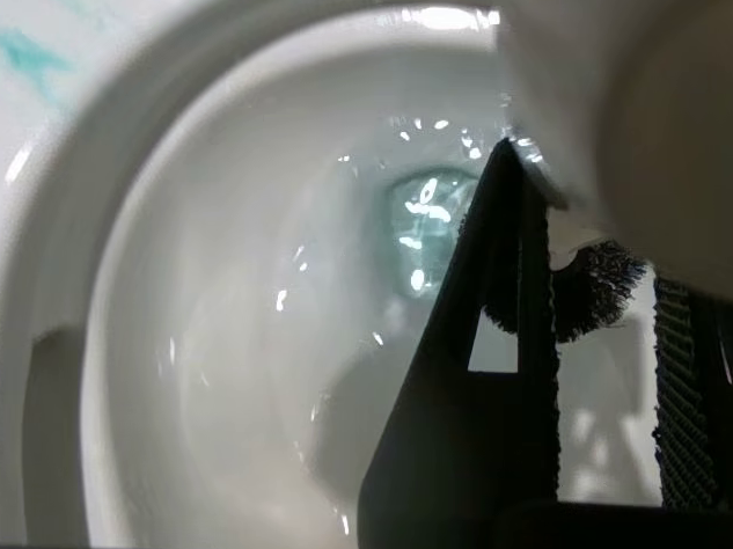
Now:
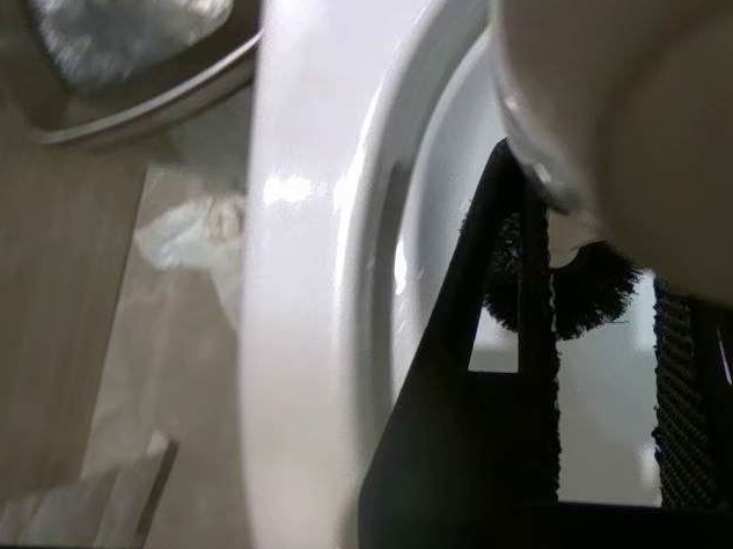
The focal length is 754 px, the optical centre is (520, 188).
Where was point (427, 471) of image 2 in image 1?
on the gripper
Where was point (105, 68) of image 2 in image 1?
out of view
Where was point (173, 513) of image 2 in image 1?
out of view
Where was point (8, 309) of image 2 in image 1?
out of view
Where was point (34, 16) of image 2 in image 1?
out of view
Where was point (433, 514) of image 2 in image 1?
on the gripper
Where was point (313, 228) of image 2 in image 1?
out of view
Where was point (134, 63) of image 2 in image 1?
out of view
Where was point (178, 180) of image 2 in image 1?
out of view
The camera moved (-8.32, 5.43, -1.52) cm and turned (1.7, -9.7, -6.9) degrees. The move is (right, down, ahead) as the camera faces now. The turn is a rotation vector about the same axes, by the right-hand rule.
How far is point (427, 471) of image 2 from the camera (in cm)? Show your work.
Same point in image 1: it moves with the camera, so can't triangulate
Depth ≈ 7.4 cm
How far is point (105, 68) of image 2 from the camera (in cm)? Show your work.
Same point in image 1: out of view, so can't triangulate
Depth ≈ 45.4 cm
